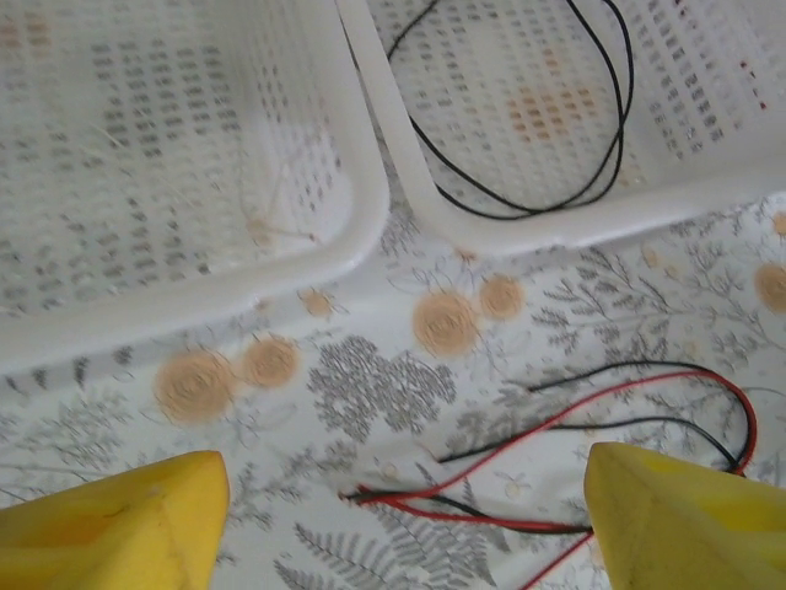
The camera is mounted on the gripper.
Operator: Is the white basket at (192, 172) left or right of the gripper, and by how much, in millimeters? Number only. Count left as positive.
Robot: 124
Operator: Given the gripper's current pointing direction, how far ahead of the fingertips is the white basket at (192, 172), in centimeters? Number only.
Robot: 21.6
